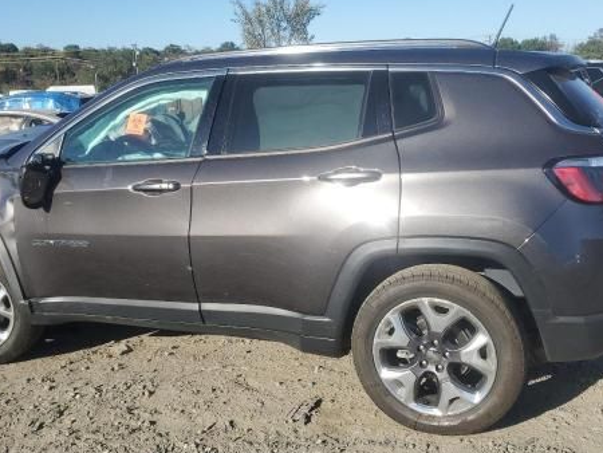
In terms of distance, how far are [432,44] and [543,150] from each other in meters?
0.92

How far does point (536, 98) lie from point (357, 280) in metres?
1.20

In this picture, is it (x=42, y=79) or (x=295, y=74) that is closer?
(x=295, y=74)

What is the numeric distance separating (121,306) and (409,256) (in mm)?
1690

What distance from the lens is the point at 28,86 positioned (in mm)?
77340

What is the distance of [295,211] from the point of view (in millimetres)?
3383

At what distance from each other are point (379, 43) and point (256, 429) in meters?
2.18

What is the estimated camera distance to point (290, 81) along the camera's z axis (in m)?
3.61

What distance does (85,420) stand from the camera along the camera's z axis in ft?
11.5

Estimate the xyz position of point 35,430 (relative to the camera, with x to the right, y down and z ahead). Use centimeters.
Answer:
(-137, 105, 341)

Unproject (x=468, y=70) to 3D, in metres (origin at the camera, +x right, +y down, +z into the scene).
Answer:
(0.81, -0.75, 3.31)

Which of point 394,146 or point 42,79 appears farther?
point 42,79

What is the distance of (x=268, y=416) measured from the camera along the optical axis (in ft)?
11.6

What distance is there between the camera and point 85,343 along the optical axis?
4.64 meters

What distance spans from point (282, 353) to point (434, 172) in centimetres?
179

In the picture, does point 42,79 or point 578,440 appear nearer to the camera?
point 578,440

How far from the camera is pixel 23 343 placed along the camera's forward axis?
13.7 feet

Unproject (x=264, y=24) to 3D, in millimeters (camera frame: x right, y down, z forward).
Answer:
(-1313, -7135, 24189)

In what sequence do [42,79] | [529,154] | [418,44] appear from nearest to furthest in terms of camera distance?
[529,154] < [418,44] < [42,79]

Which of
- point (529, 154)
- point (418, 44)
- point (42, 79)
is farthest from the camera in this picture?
point (42, 79)

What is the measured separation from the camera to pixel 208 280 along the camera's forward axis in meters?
3.61

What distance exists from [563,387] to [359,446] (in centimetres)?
132

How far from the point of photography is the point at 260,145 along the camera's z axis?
11.8 feet
